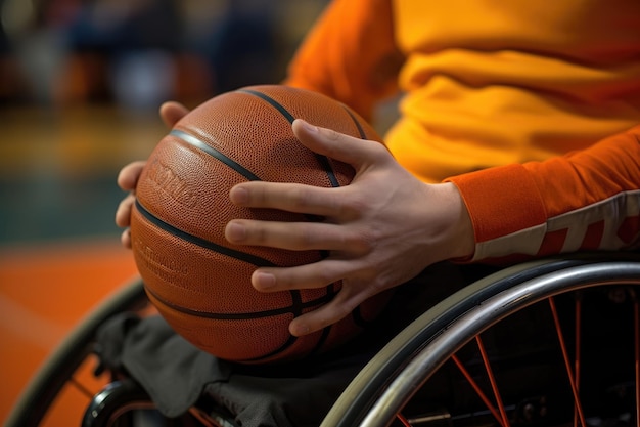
Q: In this picture, how far from the camera is the orange basketball near <207, 210>?
A: 39.7 inches
Q: Give the depth of the point at <402, 248> relative to the camera.
A: 39.6 inches
Q: How far is the point at <564, 25> from me, looking through this camera?
A: 44.0 inches
Q: From the camera, how far is the point at <302, 162>?
A: 40.0 inches
